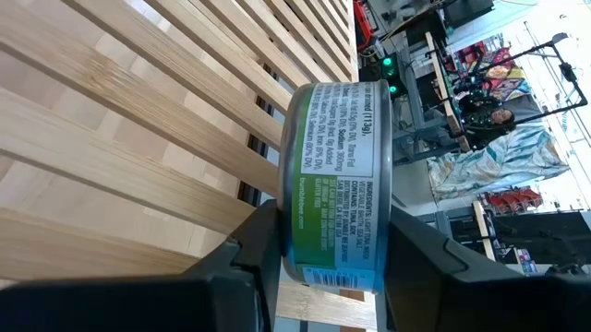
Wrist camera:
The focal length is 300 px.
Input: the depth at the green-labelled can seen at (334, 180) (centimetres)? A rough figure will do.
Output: 9 centimetres
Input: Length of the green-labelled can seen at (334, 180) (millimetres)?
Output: 70 millimetres
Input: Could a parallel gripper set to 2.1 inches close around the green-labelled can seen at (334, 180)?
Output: yes
